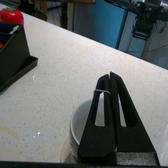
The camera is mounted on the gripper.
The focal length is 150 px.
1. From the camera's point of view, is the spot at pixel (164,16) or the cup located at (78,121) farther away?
spot at pixel (164,16)
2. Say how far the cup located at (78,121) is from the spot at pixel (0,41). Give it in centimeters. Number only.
26.9
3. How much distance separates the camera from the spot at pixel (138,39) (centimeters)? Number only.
131.4
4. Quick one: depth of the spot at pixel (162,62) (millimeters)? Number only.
1441
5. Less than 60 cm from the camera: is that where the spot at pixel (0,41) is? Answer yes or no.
Yes
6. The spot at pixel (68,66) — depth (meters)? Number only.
0.414
